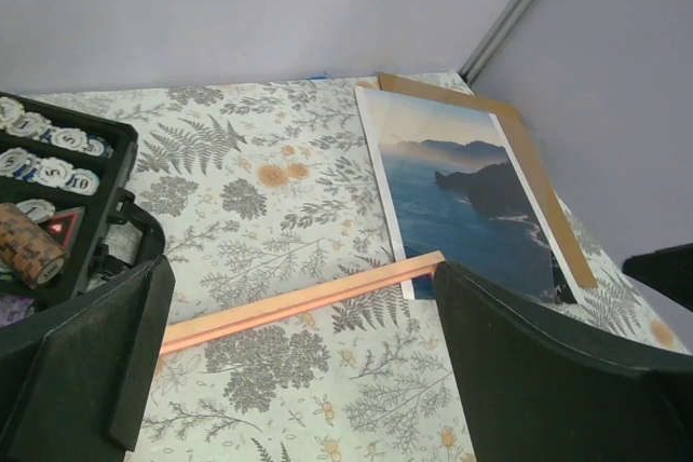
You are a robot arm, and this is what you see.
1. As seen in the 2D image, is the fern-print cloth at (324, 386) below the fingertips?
yes
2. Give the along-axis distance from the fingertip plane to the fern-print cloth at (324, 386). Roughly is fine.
8cm
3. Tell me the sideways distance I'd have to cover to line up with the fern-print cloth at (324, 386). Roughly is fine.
2cm right
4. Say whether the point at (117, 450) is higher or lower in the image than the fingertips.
lower
